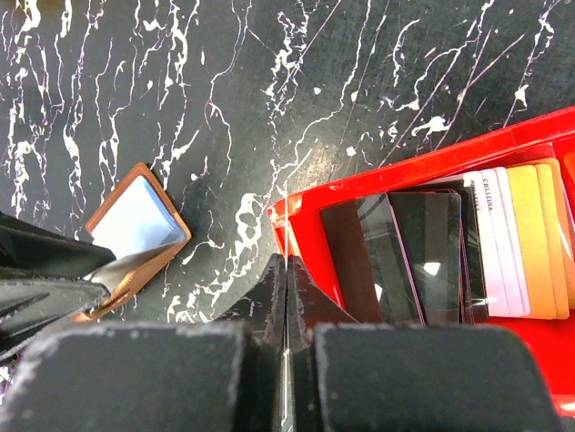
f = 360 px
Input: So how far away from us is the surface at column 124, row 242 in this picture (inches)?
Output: The depth is 13.7 inches.
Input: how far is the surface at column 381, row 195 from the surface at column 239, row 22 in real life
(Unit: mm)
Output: It comes to 168 millimetres.
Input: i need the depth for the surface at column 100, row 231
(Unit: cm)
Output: Depth: 36.1 centimetres.
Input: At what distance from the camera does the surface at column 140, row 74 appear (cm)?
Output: Close to 31.2 centimetres.
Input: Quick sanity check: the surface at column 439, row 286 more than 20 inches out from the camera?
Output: No.
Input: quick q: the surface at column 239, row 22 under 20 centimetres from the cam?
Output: No.
